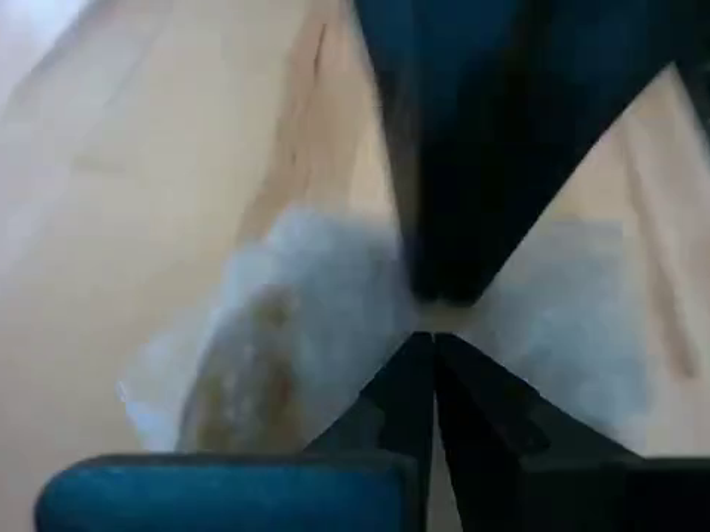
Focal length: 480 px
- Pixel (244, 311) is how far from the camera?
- 212 mm.
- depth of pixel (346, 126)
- 299 mm.
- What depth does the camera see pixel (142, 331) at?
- 210 mm.
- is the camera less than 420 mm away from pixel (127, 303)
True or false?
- True.
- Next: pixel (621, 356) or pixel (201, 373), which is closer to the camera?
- Pixel (201, 373).
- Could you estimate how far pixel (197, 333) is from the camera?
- 208 mm.
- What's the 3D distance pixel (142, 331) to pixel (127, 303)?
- 16 mm.
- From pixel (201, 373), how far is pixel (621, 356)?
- 203 mm.
